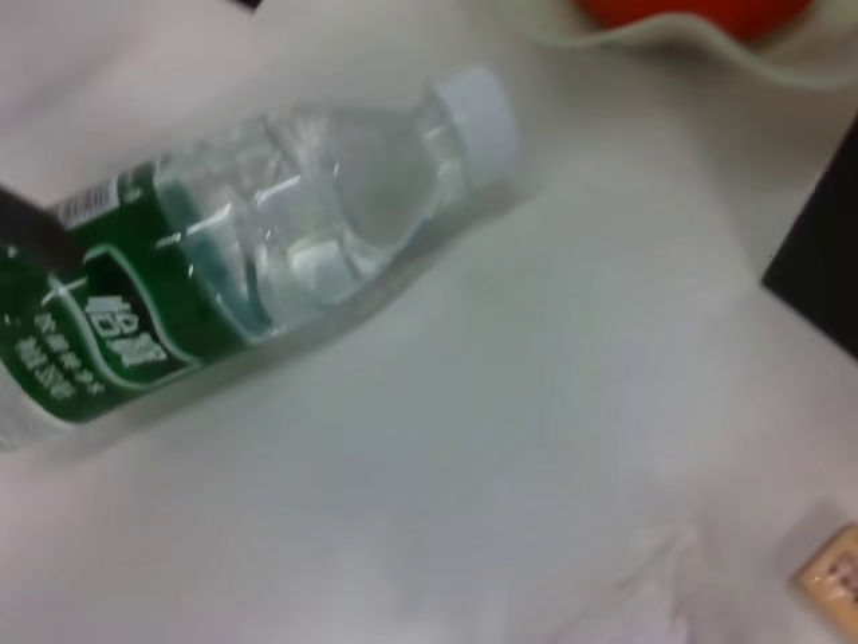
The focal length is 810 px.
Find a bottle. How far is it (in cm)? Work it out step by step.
Pixel: (233, 240)
Opposite edges: (198, 142), (282, 334)
Apparent size = √((282 - 198)² + (334 - 142)²) = 210 px
Real size ≈ 5.8 cm
Depth = focal length · real size / apparent size = 810 · 5.8 / 210 = 22.4 cm
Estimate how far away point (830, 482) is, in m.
0.220
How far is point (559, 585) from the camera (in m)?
0.220
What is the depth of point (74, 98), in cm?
30.9
